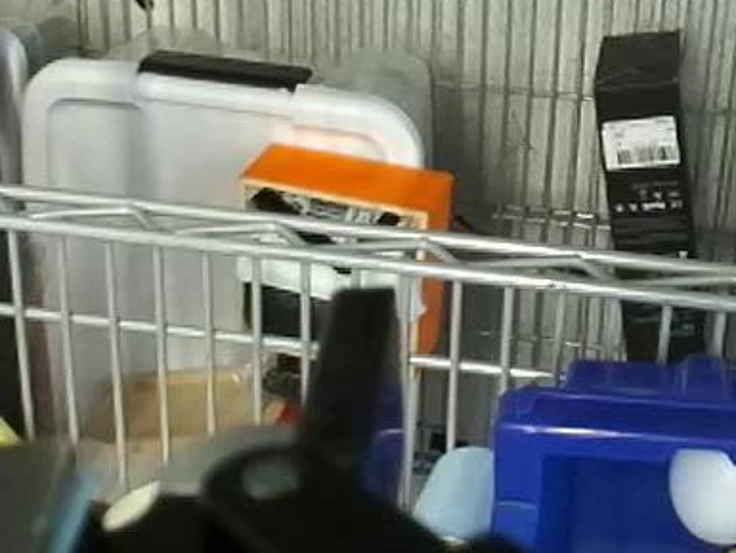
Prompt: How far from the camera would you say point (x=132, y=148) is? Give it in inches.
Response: 39.5

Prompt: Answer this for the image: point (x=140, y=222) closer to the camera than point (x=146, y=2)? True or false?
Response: True.

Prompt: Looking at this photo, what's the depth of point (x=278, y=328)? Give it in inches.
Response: 39.0

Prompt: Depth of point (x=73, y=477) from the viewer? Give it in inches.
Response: 4.6

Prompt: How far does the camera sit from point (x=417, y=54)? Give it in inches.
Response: 44.9

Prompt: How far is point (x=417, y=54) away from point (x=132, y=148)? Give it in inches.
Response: 10.3

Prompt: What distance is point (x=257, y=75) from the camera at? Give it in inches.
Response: 38.7

